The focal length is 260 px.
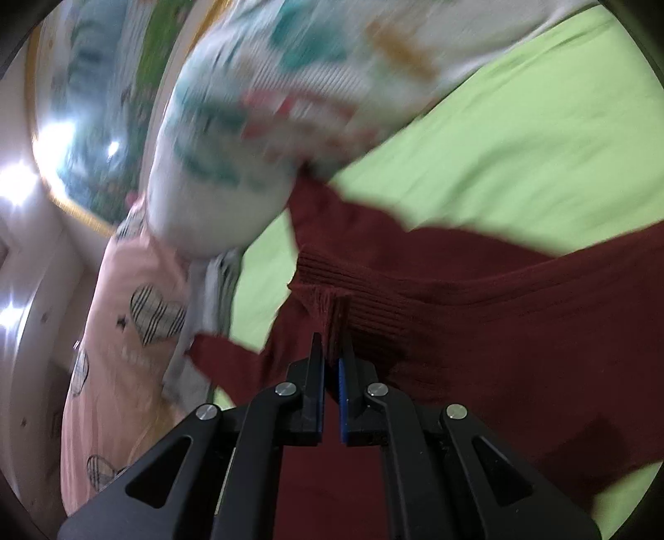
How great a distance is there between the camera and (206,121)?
0.353 meters

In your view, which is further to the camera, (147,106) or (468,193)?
(147,106)

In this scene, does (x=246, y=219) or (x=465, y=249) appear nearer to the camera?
(x=465, y=249)

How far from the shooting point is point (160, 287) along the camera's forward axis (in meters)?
0.703

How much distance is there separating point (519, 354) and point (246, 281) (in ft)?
1.879

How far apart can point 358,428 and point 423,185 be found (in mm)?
264

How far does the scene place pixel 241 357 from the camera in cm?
43.5

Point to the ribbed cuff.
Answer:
(328,298)

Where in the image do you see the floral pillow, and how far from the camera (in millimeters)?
(258,124), 358 millimeters

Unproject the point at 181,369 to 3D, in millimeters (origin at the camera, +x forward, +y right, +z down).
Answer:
(650, -453, 279)

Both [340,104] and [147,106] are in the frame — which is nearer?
[340,104]

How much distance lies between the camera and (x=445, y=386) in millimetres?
142

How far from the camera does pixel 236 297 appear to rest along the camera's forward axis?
61.3 centimetres

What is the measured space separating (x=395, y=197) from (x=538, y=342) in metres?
0.237

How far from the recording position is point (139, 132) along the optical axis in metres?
0.588

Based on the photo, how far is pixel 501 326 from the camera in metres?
0.133

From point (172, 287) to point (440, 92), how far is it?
2.872 ft

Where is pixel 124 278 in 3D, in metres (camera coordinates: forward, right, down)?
(0.615, -0.647, 0.001)

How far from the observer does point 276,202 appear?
51.7 centimetres
